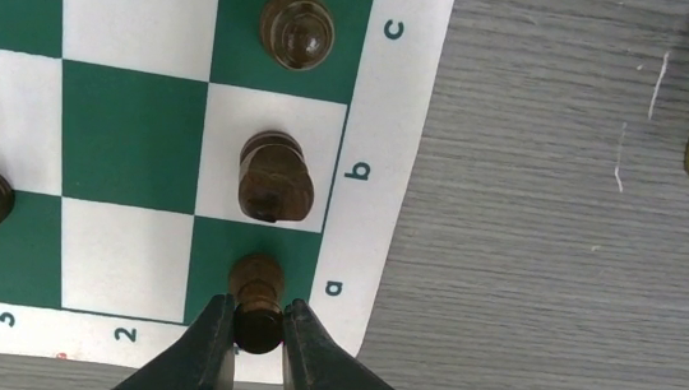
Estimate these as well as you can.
What's the z-distance of the point at (135,50) from the camera (centimeters)? Answer: 13.5 centimeters
Quick one: depth of the point at (86,49) (centimeters)? Answer: 13.3 centimeters
depth from camera for the point at (126,193)
[centimeters] Answer: 14.7 centimeters
what is distance of the point at (368,18) to the camera
[centimeters] Answer: 14.3 centimeters
Seen from the camera, which is farther off, the point at (405,238) or the point at (115,110)? Answer: the point at (405,238)
Compute the depth of the point at (274,380) in camera coordinates. [centimeters] Answer: 17.6 centimeters
Tell me how far it is between the point at (86,49) and the point at (126,193). [centimeters] Answer: 3.9 centimeters
